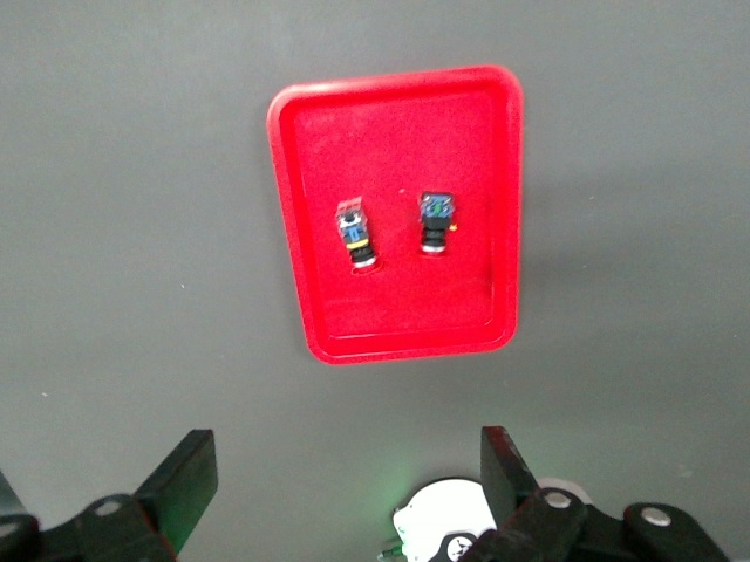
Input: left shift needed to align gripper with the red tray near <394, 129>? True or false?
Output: False.
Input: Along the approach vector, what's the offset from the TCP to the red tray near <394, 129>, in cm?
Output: 35.2 cm.
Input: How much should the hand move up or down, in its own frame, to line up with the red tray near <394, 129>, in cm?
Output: Up by 20.4 cm.
